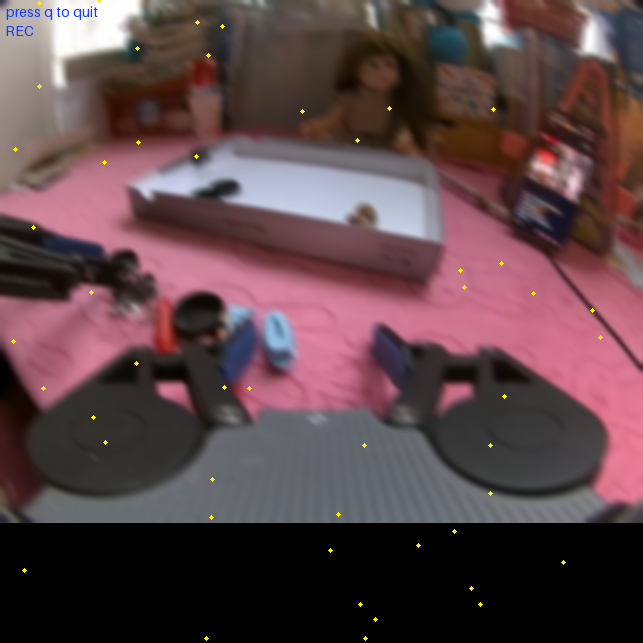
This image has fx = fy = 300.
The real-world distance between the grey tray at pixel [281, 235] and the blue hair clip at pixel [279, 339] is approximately 99 mm.
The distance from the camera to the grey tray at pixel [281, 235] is 232 mm.
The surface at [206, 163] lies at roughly 390 mm from the camera.
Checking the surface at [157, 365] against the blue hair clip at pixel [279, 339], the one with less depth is the surface at [157, 365].
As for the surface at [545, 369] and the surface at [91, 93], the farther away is the surface at [91, 93].
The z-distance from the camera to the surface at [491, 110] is 450 mm.
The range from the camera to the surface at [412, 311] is 193 mm.
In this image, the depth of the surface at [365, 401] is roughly 139 mm.
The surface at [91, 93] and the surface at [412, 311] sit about 959 mm from each other.
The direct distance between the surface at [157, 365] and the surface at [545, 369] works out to 217 mm.
